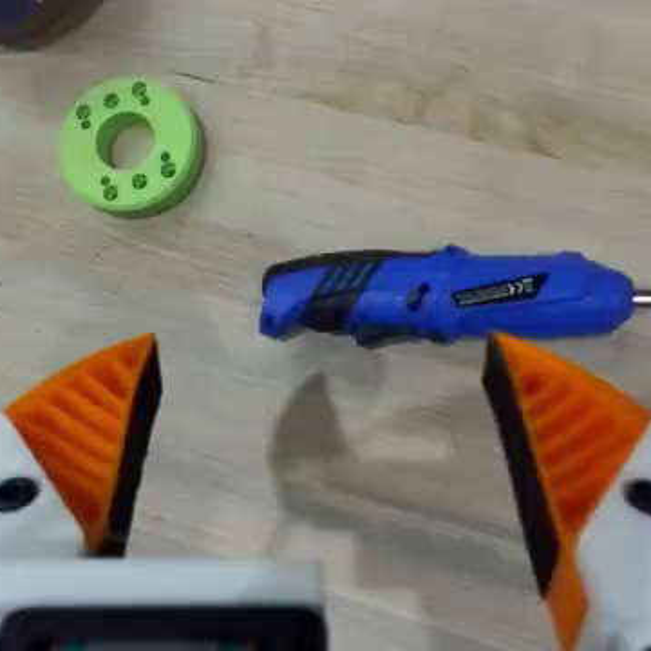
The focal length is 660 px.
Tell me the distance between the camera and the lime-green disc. Approx. 41.3 centimetres
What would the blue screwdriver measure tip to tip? Approx. 19.8 centimetres
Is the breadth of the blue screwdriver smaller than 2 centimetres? No
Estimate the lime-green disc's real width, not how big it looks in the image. Approx. 9.0 centimetres
